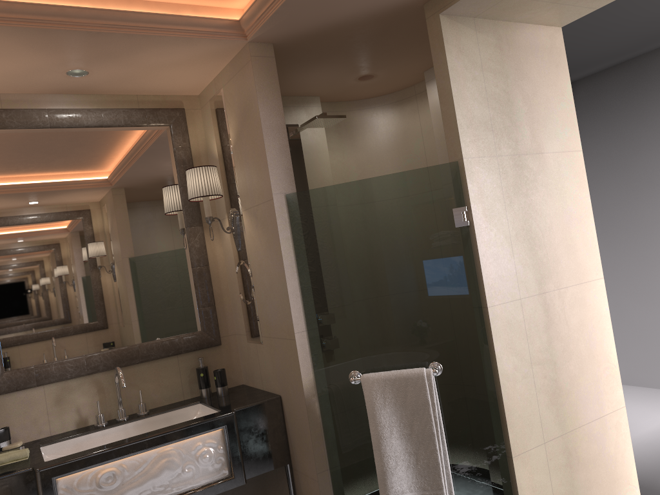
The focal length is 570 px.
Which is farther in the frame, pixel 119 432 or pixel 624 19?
pixel 624 19

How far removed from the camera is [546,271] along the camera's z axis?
2.60m

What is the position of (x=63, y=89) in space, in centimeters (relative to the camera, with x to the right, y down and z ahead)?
(-131, -77, 281)

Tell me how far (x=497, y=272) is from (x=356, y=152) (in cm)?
168

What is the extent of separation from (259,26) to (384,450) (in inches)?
73.9

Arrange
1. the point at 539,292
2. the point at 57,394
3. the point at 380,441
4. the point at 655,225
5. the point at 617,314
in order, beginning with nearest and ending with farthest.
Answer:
the point at 380,441 < the point at 539,292 < the point at 57,394 < the point at 655,225 < the point at 617,314

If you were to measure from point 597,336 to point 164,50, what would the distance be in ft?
7.89

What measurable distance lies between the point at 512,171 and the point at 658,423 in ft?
8.29

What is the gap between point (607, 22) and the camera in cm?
355

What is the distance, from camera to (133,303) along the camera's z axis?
2.92 meters

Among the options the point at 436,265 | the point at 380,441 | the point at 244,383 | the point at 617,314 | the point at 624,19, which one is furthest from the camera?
the point at 436,265

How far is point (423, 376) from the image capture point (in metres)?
2.38

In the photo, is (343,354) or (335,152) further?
(343,354)

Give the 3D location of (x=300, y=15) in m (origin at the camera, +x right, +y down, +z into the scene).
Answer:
(-0.13, -0.97, 2.40)

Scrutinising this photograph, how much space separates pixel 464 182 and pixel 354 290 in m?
3.26

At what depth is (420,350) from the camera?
5.54 m

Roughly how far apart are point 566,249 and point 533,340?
49 centimetres

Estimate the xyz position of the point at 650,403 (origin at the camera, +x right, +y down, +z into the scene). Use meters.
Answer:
(2.44, 1.18, 4.35)

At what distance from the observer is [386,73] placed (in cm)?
337

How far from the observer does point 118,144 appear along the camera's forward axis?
9.70 ft

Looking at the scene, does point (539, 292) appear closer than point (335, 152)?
Yes

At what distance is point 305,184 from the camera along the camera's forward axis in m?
3.50

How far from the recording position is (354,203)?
5.88 metres
